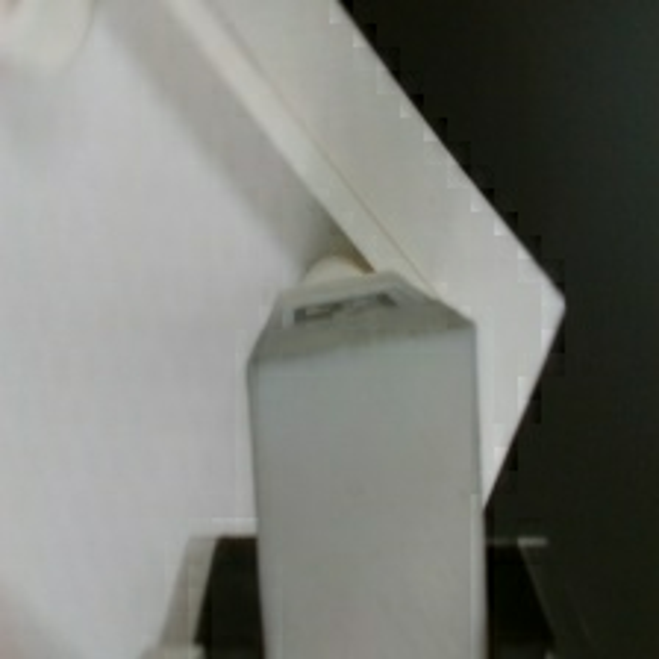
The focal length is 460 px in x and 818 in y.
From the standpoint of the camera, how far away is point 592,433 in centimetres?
16.8

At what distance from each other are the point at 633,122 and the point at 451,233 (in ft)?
0.25

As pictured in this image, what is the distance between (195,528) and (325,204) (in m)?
0.08

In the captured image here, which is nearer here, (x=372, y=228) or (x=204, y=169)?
(x=372, y=228)

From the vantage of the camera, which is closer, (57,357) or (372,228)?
(372,228)

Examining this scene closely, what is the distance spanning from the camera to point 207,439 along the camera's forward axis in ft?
0.53

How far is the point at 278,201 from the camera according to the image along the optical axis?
0.16 metres

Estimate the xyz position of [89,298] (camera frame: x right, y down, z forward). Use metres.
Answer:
(-0.082, -0.005, 0.157)

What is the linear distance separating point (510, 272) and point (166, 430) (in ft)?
0.38

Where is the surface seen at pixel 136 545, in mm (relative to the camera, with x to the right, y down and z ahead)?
(-69, 44, 164)

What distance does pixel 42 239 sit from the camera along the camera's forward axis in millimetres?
155

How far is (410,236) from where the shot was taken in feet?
0.44

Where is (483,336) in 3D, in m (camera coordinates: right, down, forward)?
(0.043, 0.002, 0.135)

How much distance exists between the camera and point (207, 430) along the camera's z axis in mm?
162

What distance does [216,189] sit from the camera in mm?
155

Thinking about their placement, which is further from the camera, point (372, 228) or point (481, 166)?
point (481, 166)

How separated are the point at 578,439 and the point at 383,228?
0.296 feet

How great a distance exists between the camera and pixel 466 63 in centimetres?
15.6

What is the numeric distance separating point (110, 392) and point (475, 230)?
12.3 centimetres

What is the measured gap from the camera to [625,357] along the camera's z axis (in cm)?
16.6

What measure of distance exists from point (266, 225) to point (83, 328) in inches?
2.54
